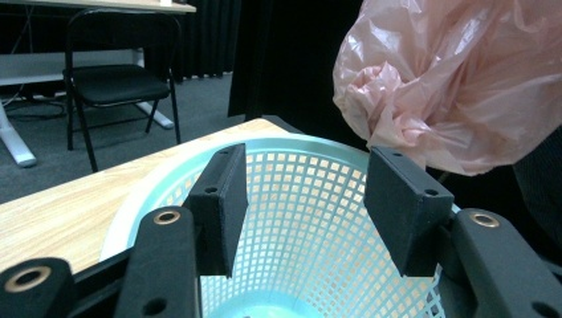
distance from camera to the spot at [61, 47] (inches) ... 67.6
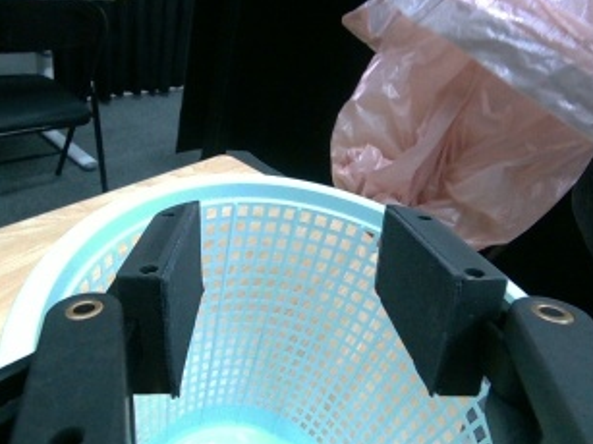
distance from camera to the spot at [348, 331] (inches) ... 11.8
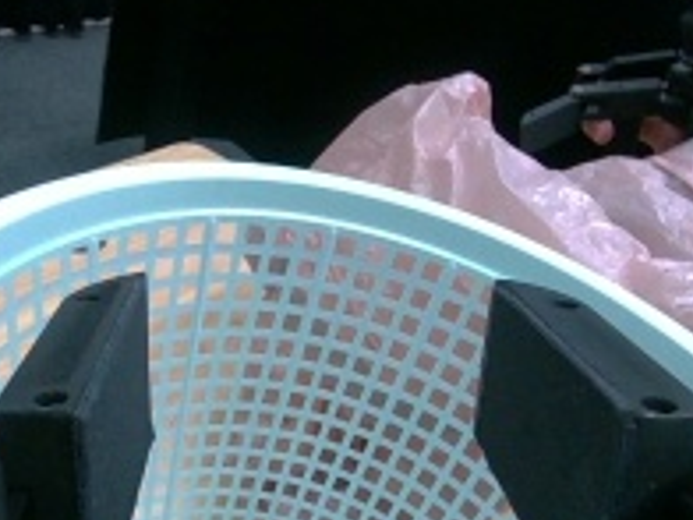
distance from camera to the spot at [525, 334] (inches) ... 4.0
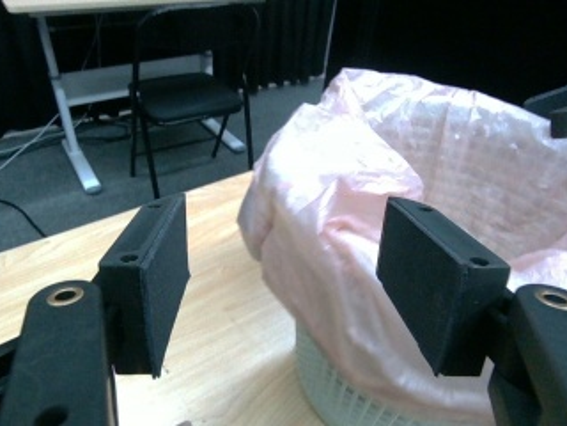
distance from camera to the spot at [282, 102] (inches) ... 99.3
